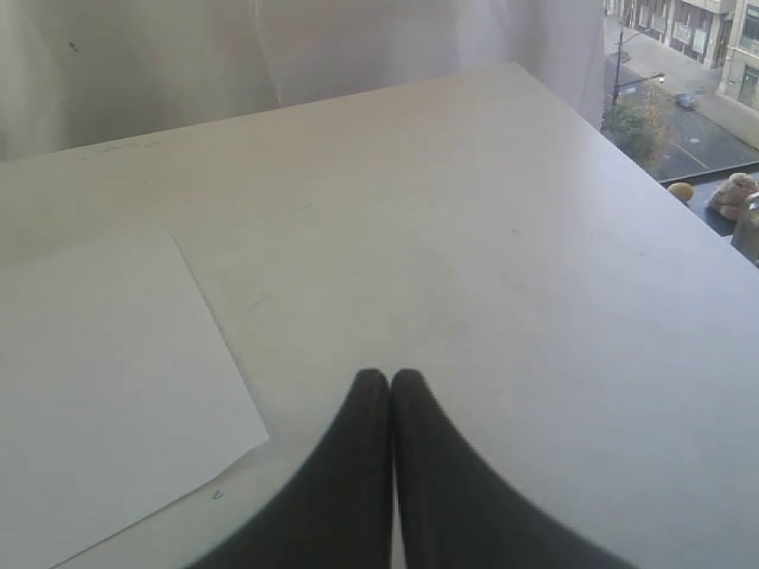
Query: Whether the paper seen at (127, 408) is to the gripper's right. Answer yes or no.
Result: No
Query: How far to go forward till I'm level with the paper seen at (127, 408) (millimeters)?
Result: 186 millimeters
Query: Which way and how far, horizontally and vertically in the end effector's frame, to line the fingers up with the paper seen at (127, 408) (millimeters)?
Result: Left 142 millimeters / down 123 millimeters
